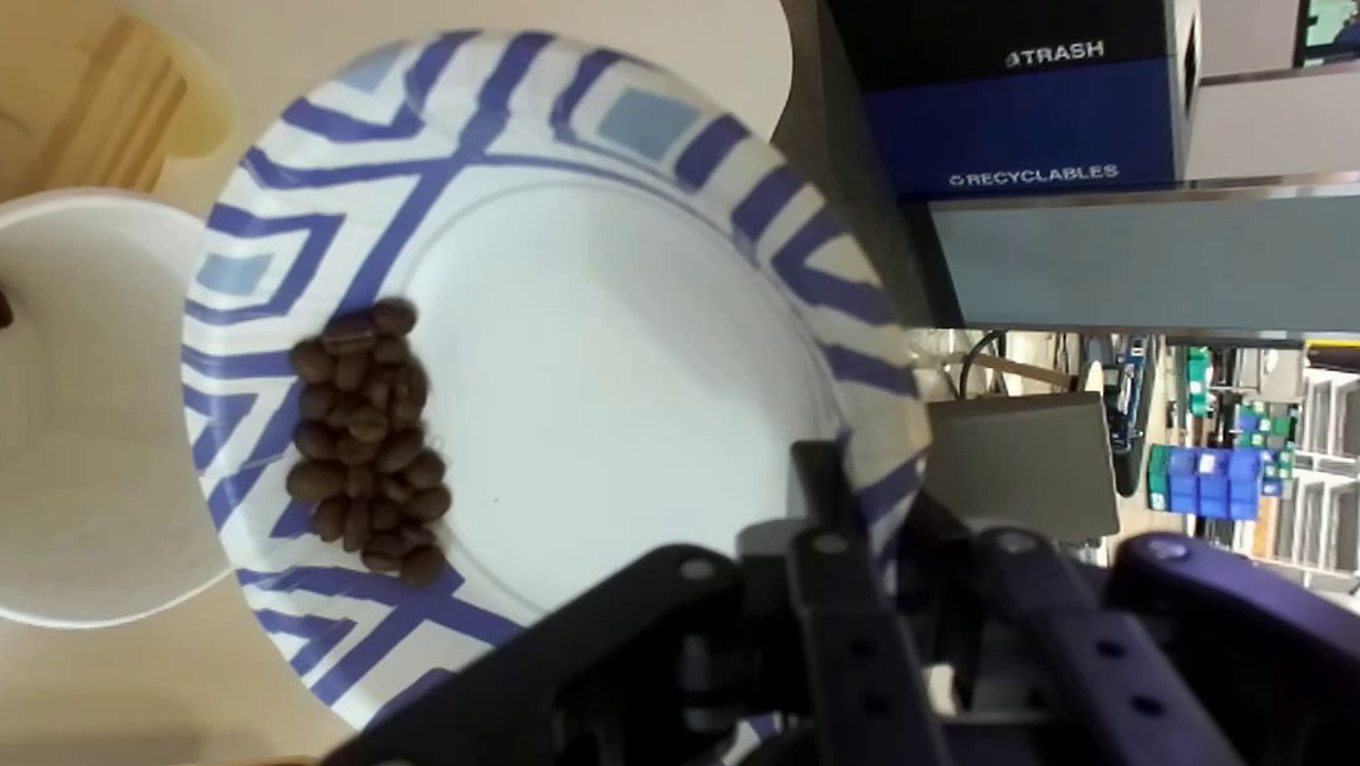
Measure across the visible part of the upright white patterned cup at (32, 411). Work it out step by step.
Real size ~ 8.2 cm
Edge pixels: (17, 199), (49, 627)
Size in pixels = sqrt((49 - 17)**2 + (627 - 199)**2) = 429 px
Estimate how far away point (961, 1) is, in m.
2.298
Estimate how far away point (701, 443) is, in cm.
19.6
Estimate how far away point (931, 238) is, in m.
2.976
